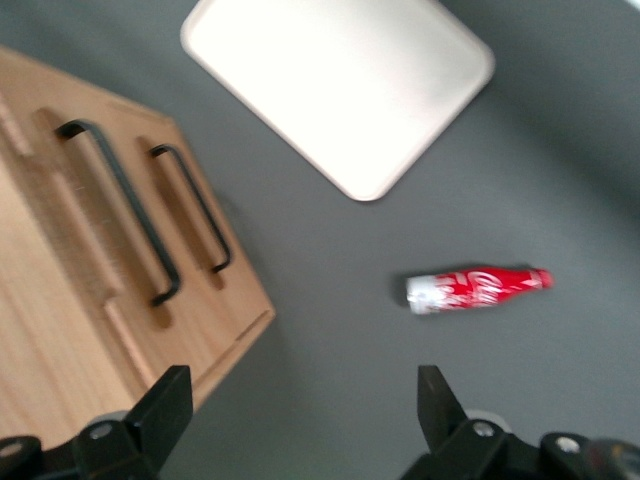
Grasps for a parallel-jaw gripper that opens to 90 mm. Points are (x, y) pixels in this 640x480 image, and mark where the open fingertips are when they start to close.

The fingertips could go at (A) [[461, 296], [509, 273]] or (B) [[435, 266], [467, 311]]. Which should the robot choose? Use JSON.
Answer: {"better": "B", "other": "too_narrow"}

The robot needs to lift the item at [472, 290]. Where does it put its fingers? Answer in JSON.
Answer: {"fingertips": [[472, 261], [479, 308]]}

